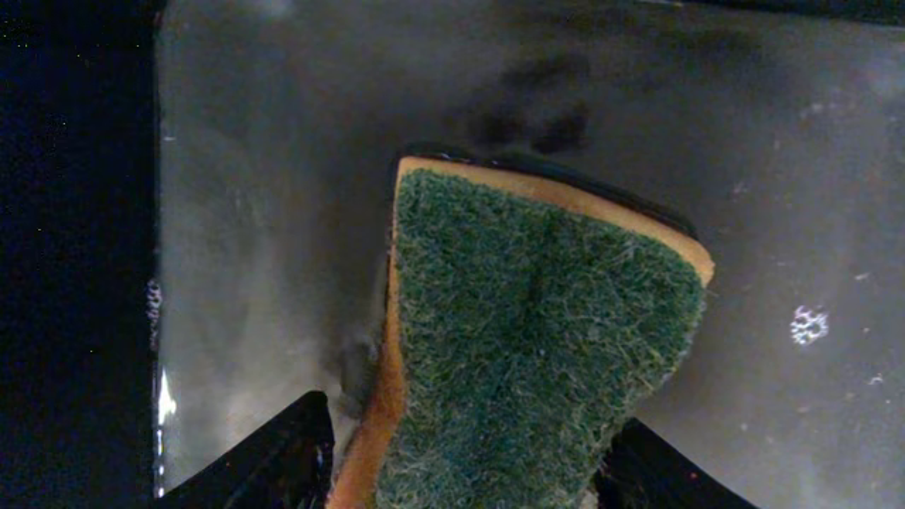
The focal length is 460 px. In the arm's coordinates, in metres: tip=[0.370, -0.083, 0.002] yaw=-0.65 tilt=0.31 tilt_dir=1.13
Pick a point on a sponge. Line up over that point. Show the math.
Sponge: at (545, 291)
Going straight down, the gripper lands at: (450, 417)
Error right in the picture ~ 0.017 m
Error up in the picture ~ 0.031 m
Picture right, in the arm's axes = (cos(yaw), sin(yaw)) = (cos(-0.65), sin(-0.65)) = (0.796, -0.605)
Picture up, in the arm's axes = (-sin(yaw), cos(yaw)) = (0.605, 0.796)
Move = error right * picture right + error up * picture up = 0.017 * (0.796, -0.605) + 0.031 * (0.605, 0.796) = (0.032, 0.014) m
New position = tip + move = (0.370, -0.083) + (0.032, 0.014) = (0.402, -0.069) m
Distance to move = sqrt(0.032**2 + 0.014**2) = 0.035 m
Lined up before the move (within 0.02 m)? 0.035 >= 0.02, so no
